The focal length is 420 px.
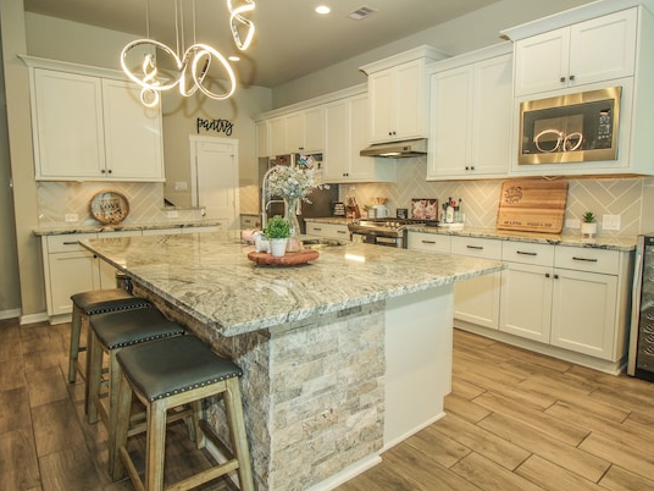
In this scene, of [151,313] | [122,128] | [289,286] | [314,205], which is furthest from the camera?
[314,205]

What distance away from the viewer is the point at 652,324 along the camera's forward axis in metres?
2.72

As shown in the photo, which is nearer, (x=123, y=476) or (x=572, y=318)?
(x=123, y=476)

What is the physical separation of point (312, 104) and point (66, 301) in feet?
12.1

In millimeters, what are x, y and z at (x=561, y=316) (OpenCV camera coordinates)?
(1758, 534, 3081)

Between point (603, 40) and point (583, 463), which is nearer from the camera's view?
point (583, 463)

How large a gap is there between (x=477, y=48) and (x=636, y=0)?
1.54 metres

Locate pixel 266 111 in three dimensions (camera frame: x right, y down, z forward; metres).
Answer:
(-0.98, -2.18, 6.94)

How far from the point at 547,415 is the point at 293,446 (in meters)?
1.58

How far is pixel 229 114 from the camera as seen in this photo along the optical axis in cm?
657

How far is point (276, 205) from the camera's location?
588cm

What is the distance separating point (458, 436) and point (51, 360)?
3053mm

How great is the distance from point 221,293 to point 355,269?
69 centimetres

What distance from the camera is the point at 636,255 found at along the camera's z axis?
2725 millimetres

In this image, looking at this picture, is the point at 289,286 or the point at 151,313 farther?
the point at 151,313

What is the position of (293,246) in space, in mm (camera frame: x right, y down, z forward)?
(-172, 3, 2209)

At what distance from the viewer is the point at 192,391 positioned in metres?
1.53

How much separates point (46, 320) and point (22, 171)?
149 cm

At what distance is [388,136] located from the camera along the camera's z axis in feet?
14.8

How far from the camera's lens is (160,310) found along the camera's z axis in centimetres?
259

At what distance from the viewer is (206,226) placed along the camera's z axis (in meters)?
5.15

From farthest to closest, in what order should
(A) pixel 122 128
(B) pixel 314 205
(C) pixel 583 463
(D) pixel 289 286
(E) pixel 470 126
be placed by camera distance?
(B) pixel 314 205
(A) pixel 122 128
(E) pixel 470 126
(C) pixel 583 463
(D) pixel 289 286

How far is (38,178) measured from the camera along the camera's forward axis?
429cm
